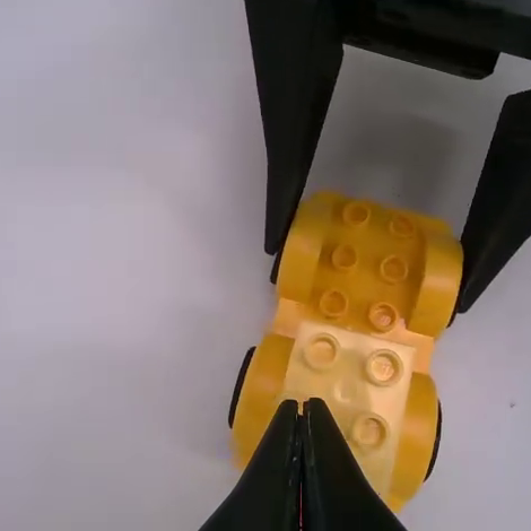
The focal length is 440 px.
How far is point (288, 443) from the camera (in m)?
0.072
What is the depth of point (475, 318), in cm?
16.1
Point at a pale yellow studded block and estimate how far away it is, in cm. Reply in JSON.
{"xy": [357, 372], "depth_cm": 11.5}
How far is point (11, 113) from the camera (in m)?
0.189
